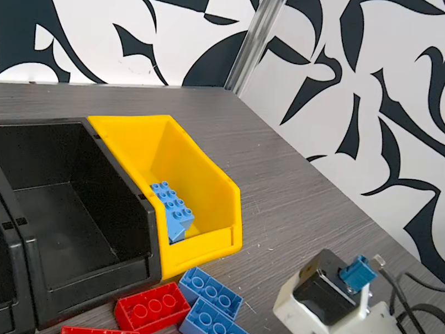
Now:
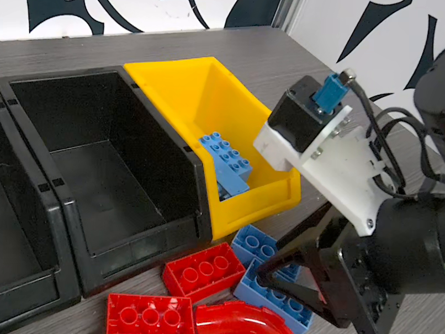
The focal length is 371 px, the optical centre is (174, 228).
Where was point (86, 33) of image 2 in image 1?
[52, 80]
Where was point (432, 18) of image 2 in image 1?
[356, 96]
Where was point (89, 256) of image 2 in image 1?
[46, 291]
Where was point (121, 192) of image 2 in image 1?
[79, 232]
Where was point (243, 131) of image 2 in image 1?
[190, 182]
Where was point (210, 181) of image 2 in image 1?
[161, 227]
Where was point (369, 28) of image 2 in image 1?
[306, 99]
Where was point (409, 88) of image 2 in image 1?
[342, 153]
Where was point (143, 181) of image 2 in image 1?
[100, 222]
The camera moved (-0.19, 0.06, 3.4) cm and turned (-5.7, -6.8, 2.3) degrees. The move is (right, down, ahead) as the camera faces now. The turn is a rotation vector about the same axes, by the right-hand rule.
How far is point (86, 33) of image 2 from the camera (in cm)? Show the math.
Match in image 1: (52, 80)
Lens distortion: small, but non-square pixels can throw off triangulation
Depth ≈ 59.1 cm
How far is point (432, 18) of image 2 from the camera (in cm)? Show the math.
Match in image 1: (356, 96)
Lens distortion: small, but non-square pixels can throw off triangulation
Depth ≈ 60.5 cm
